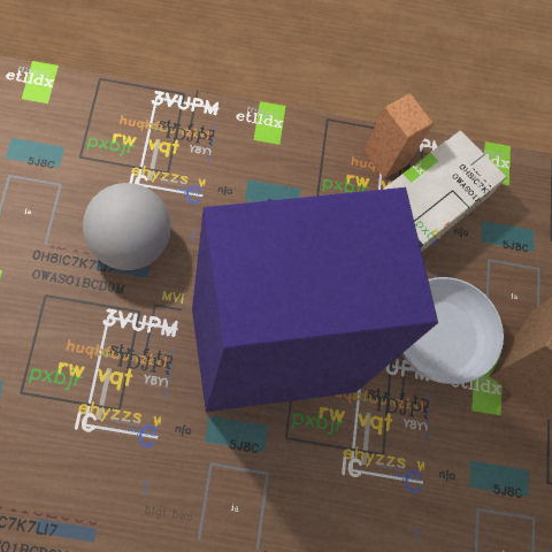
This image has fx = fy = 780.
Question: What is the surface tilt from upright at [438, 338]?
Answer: About 90°.

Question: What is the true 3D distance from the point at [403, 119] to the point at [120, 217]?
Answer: About 23.1 centimetres.

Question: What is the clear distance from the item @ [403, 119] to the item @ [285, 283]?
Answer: About 11.3 centimetres.

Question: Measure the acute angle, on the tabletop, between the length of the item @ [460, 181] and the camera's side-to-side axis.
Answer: About 41°.

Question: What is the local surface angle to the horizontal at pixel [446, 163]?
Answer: About 0°.

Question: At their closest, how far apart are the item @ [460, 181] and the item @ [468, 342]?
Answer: About 2.5 centimetres.

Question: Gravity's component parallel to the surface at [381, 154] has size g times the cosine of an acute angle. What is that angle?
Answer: About 0°.

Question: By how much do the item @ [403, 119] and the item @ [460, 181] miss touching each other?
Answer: About 1.0 centimetres.

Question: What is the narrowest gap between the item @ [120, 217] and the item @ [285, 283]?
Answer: About 4.2 centimetres.

